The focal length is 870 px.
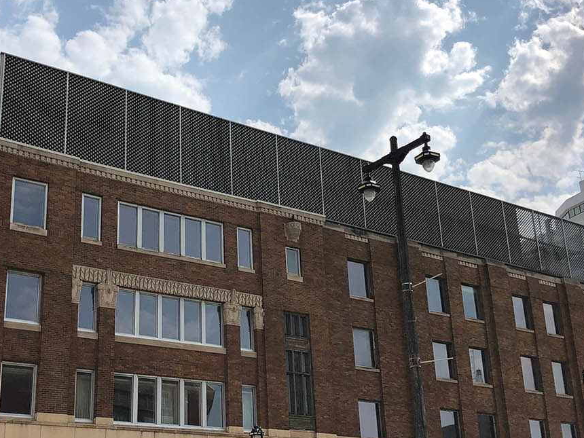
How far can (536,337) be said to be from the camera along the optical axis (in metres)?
45.8

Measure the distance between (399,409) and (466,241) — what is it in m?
10.7

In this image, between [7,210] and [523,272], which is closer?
[7,210]

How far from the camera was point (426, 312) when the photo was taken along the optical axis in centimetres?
4126

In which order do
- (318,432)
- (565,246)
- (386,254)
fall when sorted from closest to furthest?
(318,432)
(386,254)
(565,246)

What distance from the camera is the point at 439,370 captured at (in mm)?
41074

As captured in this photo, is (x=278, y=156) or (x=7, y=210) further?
(x=278, y=156)

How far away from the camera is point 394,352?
39.2 meters

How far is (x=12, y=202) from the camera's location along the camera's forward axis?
97.8ft

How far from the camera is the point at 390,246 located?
4176 centimetres

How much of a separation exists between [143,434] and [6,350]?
557 cm

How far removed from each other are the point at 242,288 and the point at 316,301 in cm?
370

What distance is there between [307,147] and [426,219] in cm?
773

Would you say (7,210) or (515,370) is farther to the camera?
(515,370)

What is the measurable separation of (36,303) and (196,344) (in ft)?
20.8

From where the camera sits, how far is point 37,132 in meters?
31.1

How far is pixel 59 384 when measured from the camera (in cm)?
2859

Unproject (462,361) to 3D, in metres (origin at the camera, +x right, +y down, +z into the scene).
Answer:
(8.13, 6.82, 41.82)

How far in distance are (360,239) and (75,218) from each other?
47.8ft

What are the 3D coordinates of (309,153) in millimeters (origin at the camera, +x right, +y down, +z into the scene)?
(768, -2972, 39761)

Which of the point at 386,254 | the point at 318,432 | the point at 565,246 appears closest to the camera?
the point at 318,432

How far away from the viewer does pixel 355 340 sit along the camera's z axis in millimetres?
38430

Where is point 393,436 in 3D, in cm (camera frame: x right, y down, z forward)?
(436, 938, 3749)
